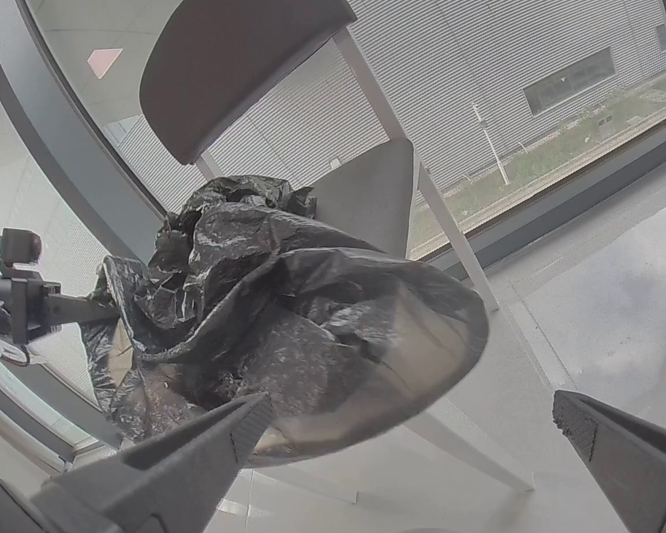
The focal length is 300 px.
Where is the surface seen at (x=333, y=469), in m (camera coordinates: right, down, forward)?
(-0.018, 0.430, 0.578)

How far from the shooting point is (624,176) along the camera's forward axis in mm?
481

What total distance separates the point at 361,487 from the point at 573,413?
58.1 cm

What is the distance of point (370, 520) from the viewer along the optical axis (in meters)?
0.445

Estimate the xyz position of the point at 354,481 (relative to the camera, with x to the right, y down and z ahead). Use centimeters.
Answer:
(2.1, 42.6, 52.5)

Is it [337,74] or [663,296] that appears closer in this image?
[663,296]

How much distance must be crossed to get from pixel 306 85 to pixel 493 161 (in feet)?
1.469

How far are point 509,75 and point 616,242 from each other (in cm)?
43.3

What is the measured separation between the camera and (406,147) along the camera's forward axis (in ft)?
1.193

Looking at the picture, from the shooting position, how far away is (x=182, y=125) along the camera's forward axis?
1.531ft

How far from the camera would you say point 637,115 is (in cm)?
44.7

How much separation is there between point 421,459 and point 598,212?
2.213 ft

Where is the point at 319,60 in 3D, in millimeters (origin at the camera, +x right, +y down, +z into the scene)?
(-45, -394, 511)

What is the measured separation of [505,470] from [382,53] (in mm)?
697

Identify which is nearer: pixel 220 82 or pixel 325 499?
pixel 220 82

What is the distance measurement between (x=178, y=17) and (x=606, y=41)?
2.860 feet

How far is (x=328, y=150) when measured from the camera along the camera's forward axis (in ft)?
1.913

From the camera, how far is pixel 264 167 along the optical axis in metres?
0.607

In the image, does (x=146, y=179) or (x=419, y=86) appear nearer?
(x=419, y=86)

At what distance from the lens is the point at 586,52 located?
0.409 metres

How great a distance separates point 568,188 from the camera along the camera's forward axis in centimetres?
56.0
